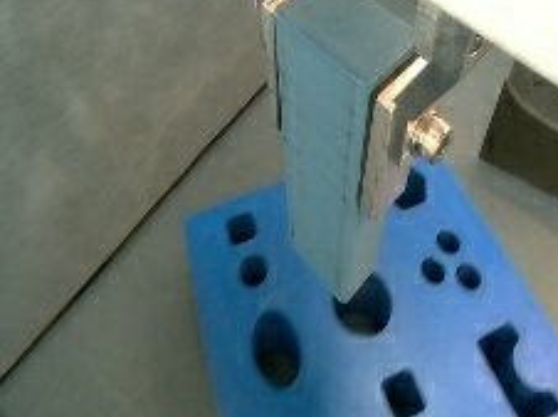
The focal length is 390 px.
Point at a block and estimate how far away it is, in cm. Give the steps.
Location: (438, 400)
Opposite edges: (213, 392), (553, 328)
Size in the image = √((553 − 213)² + (392 − 328)²) = 346 px
Actual size ≈ 23.5 cm
Distance from the camera = focal length × actual size / size in the image = 390 × 23.5 / 346 = 26.5 cm
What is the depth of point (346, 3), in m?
0.125
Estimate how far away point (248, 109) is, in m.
0.460
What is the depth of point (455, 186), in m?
0.334
